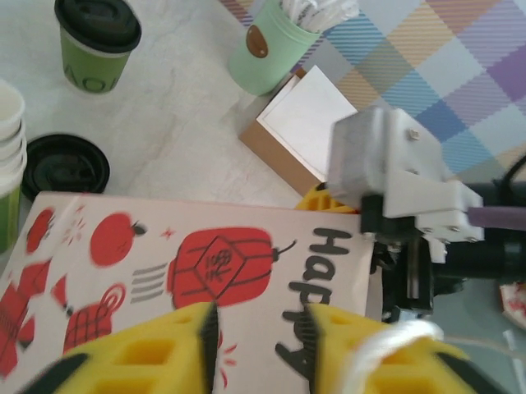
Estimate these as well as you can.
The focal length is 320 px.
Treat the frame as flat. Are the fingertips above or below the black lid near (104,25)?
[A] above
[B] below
[B] below

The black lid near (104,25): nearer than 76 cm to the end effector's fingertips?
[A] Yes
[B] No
[A] Yes

